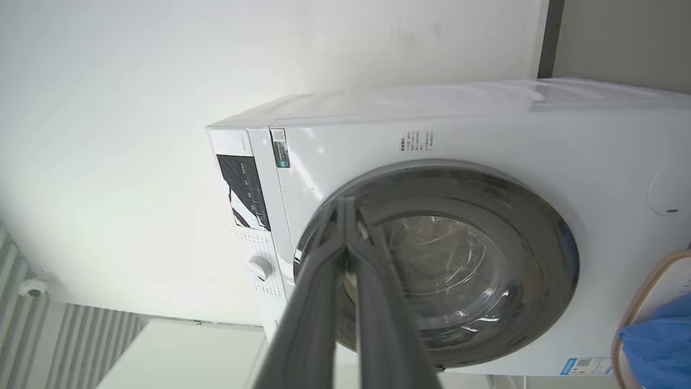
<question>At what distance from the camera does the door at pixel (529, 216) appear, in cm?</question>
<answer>Around 38.2 centimeters.</answer>
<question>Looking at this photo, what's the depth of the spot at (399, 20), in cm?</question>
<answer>I'd estimate 84.0 centimeters.</answer>
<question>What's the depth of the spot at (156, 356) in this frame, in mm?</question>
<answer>It's 1436 millimeters away.</answer>
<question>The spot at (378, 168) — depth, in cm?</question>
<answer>Looks like 42.6 centimeters.</answer>
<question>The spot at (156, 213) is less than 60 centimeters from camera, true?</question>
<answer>no</answer>
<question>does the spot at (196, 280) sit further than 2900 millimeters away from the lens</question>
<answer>no</answer>
